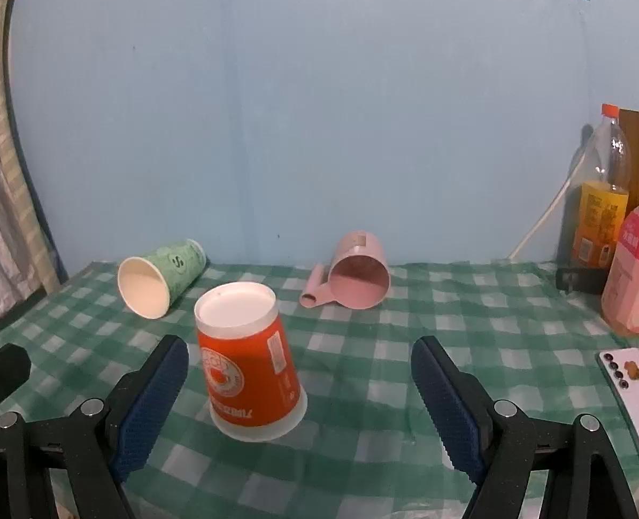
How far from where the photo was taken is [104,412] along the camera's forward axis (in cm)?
6.4

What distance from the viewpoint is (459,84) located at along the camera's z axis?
38.0cm

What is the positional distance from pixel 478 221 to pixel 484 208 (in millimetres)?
23

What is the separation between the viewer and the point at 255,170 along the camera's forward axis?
0.470 metres

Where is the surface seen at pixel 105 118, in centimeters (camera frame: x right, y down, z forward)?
(-37.3, -24.8, 45.2)

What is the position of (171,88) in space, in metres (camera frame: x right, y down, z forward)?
(-0.225, -0.264, 0.425)

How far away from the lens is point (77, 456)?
1.89 inches

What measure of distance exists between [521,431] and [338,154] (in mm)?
429

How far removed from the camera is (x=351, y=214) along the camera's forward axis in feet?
1.582

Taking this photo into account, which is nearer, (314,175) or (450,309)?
(450,309)

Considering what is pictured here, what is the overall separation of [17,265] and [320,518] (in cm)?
74.6

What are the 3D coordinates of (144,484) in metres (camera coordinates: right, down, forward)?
(-0.131, 0.174, 0.182)

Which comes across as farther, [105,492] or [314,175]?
[314,175]

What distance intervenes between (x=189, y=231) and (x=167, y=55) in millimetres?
297

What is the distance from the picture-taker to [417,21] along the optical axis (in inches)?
13.67

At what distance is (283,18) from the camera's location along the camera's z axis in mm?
367

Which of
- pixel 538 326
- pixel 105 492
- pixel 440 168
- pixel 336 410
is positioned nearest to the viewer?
pixel 105 492

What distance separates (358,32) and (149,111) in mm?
342

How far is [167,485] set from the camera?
186 mm

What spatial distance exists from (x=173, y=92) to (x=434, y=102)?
0.386 metres

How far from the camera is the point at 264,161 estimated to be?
1.517 ft

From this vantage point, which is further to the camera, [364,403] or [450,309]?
[450,309]

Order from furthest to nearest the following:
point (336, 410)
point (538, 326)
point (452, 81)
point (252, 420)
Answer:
point (452, 81) > point (538, 326) > point (336, 410) > point (252, 420)
